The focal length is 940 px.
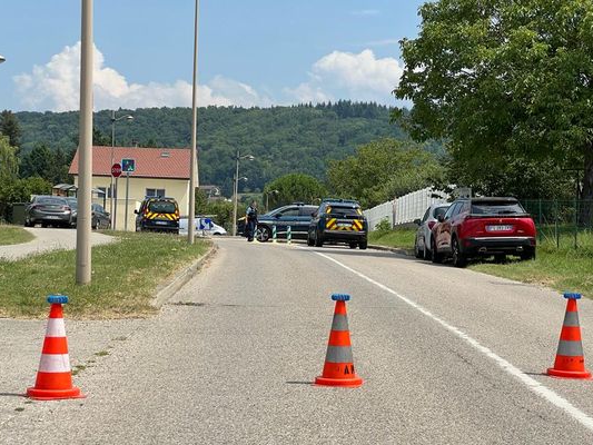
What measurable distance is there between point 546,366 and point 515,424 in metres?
2.82

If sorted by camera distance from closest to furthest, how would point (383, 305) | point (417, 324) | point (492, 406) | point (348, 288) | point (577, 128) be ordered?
point (492, 406)
point (417, 324)
point (383, 305)
point (348, 288)
point (577, 128)

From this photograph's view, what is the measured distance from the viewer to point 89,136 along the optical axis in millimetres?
13776

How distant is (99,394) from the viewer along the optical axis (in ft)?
24.6

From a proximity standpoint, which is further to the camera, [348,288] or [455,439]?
[348,288]

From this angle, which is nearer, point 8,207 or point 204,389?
point 204,389

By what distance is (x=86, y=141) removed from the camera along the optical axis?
13721 millimetres

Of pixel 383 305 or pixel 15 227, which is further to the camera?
pixel 15 227

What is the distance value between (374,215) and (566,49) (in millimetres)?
42148

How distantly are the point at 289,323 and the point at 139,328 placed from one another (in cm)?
200

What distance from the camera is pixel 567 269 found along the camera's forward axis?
22637 millimetres

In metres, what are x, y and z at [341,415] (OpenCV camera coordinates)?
(0.33, 1.41, 6.88)

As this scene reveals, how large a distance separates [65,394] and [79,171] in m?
7.02

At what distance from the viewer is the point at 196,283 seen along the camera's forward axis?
59.7ft

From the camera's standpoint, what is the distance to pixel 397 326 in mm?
12088

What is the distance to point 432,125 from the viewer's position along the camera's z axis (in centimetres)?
3395

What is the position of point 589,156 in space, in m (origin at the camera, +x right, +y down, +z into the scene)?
(9.82, -2.22, 31.60)

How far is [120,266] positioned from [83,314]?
526 cm

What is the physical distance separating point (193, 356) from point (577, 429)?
4.25 metres

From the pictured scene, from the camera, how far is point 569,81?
92.9 feet

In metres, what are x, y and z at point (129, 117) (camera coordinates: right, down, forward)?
(-10.07, -6.34, 56.76)

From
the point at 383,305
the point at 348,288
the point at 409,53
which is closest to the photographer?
the point at 383,305

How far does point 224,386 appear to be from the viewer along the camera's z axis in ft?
26.0
